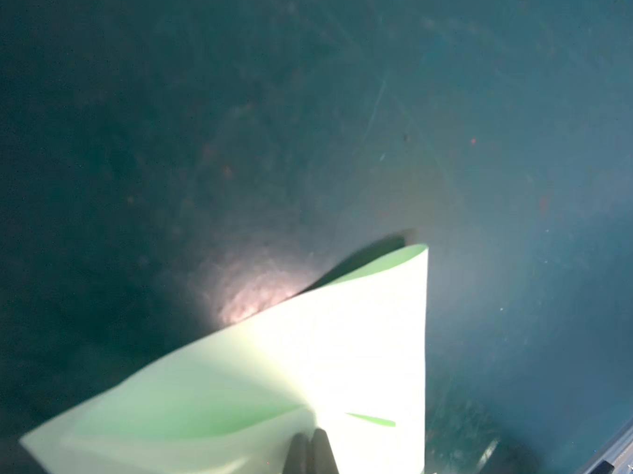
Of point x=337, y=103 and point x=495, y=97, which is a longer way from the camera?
point x=495, y=97
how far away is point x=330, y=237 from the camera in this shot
7.8 centimetres
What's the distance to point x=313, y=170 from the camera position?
7.0 centimetres
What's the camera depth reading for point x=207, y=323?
6.8 centimetres
